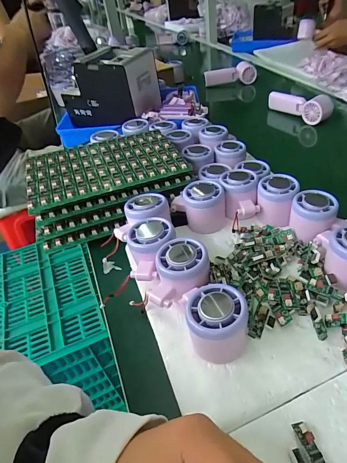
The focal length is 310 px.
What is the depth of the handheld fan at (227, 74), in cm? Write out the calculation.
Edges: (203, 75), (257, 72)
Real span ≈ 17.0 cm
Span in the image = √((257 - 203)² + (75 - 72)²) = 54 px
Depth = focal length × real span / span in the image = 310 × 17.0 / 54 = 97.6 cm
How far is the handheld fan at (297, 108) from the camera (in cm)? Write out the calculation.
Edges: (268, 104), (333, 109)
Real span ≈ 16.1 cm
Span in the image = √((333 - 268)² + (109 - 104)²) = 65 px
Depth = focal length × real span / span in the image = 310 × 16.1 / 65 = 76.8 cm
